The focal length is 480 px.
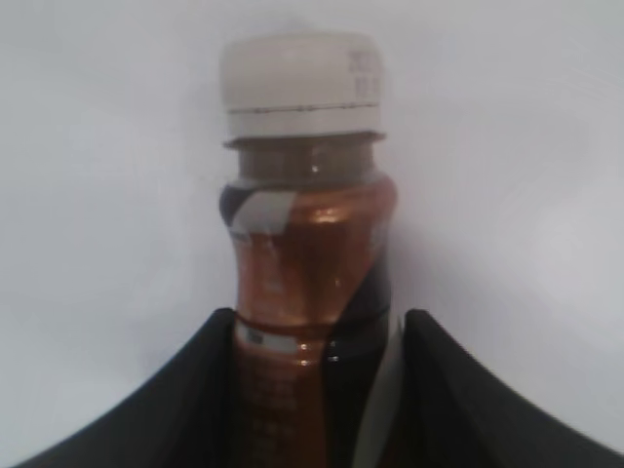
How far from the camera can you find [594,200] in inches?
5.18

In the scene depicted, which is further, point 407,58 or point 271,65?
point 407,58

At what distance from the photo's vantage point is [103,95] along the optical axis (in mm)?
123

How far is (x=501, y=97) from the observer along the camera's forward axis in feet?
0.41

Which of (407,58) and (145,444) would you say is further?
(407,58)

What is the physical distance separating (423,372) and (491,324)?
0.180 ft

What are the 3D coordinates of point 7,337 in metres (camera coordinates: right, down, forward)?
(-0.090, 0.035, 0.143)

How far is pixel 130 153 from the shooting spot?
0.13m

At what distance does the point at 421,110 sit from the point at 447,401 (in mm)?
73

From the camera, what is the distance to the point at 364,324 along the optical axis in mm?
92

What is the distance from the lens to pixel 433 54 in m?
0.12

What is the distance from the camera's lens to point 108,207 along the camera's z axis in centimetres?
13.1

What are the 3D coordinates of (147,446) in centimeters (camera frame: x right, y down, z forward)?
(-2.2, 3.1, 6.5)

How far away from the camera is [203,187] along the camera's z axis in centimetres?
13.0

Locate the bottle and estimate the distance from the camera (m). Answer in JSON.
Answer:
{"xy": [306, 223], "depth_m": 0.087}

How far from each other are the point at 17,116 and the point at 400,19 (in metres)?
0.10

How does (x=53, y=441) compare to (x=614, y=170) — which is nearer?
(x=614, y=170)

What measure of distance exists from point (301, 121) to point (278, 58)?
11 mm
